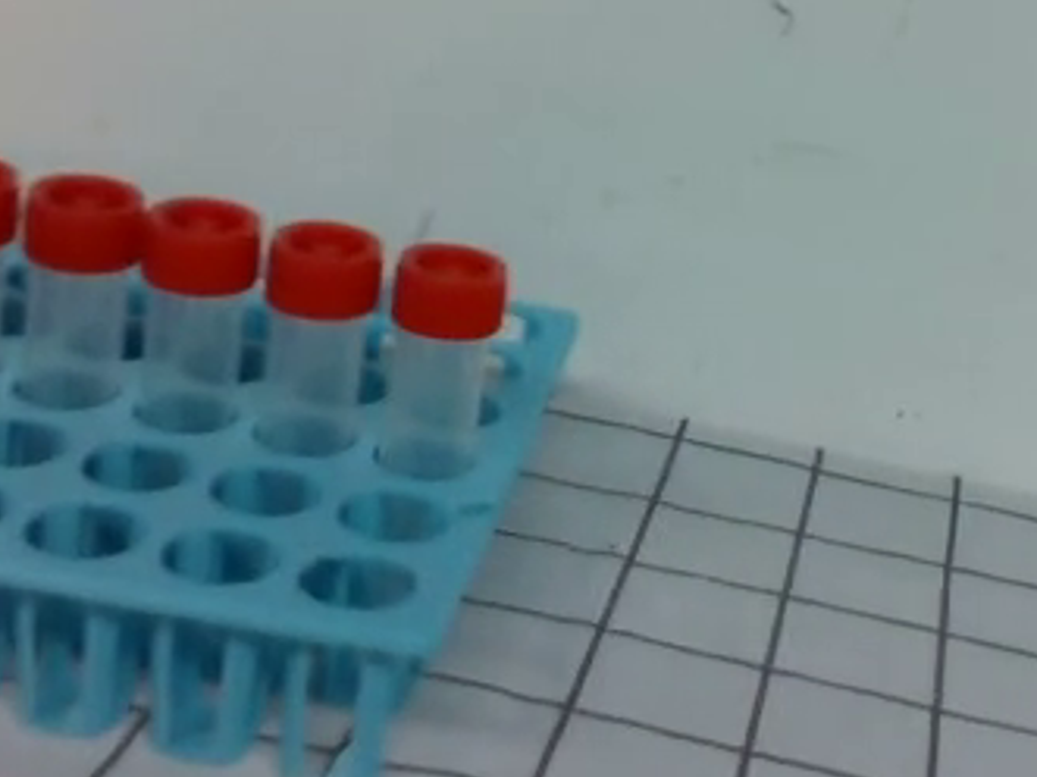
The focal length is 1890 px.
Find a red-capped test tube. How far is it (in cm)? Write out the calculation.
Location: (446, 289)
Edges: (391, 354), (484, 367)
Size in pixels = sqrt((484 - 391)^2 + (367 - 354)^2) = 94 px
True size ≈ 2.7 cm
Distance = focal length * true size / size in pixels = 1890 * 2.7 / 94 = 54.3 cm
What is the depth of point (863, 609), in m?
0.592
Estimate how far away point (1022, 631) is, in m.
0.597
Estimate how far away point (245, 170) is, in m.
0.667
